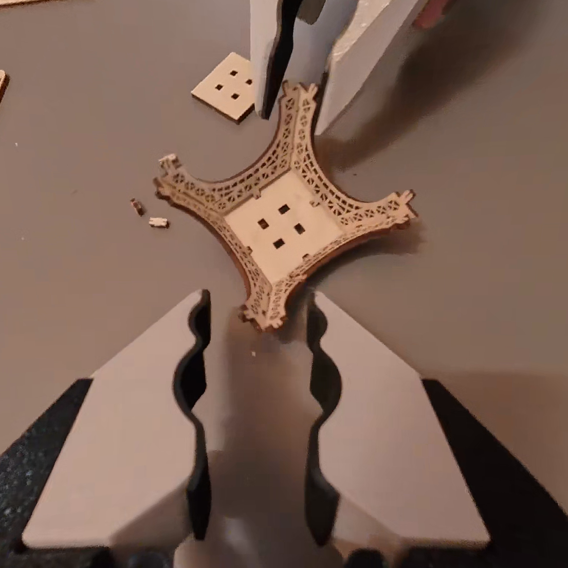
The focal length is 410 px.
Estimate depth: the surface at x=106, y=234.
19.5 cm

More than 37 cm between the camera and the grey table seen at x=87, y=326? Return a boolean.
false

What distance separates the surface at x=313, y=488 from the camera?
6.9 cm

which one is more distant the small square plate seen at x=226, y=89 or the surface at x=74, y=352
the small square plate seen at x=226, y=89

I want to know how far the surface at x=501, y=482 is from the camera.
7.0 cm

